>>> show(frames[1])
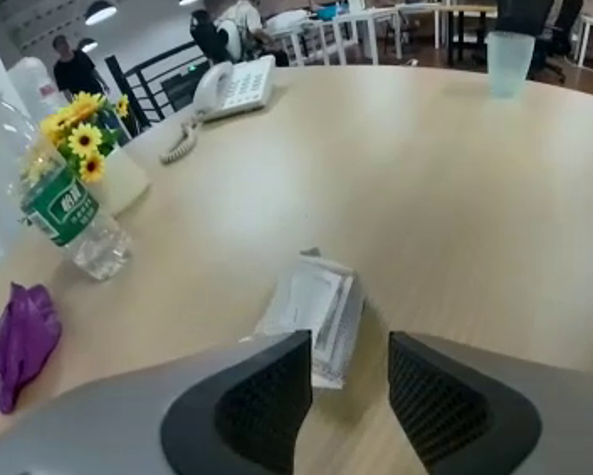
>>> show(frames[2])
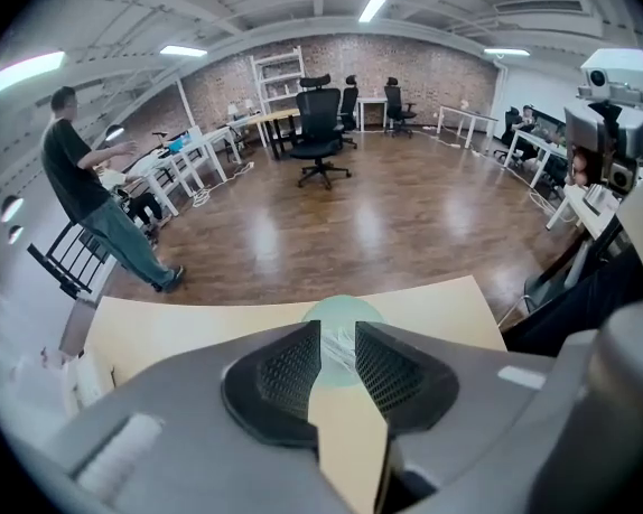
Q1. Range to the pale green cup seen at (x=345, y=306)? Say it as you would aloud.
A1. One hundred fifty-five millimetres

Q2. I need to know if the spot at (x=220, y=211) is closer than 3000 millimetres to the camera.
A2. Yes

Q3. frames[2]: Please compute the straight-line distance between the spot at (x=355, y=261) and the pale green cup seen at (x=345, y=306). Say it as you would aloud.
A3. One thousand thirty-eight millimetres

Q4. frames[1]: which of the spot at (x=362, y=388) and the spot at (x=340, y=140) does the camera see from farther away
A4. The spot at (x=340, y=140)

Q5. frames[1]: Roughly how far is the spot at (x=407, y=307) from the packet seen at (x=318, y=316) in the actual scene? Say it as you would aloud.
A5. Sixty millimetres

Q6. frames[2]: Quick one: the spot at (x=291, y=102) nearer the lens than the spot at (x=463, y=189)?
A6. No

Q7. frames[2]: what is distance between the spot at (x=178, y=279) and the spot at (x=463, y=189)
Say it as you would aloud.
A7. Three thousand eighty-six millimetres

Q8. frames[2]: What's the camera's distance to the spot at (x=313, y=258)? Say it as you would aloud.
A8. One thousand two hundred forty-four millimetres

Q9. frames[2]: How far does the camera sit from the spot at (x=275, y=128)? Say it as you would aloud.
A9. Two thousand five hundred seventy-four millimetres

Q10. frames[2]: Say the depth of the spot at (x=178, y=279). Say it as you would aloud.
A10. One thousand two hundred fifty-seven millimetres

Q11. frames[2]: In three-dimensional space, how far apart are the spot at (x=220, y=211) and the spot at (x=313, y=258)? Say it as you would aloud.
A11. One thousand four hundred thirty-six millimetres

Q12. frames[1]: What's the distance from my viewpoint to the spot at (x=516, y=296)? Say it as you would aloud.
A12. One hundred twenty-seven millimetres

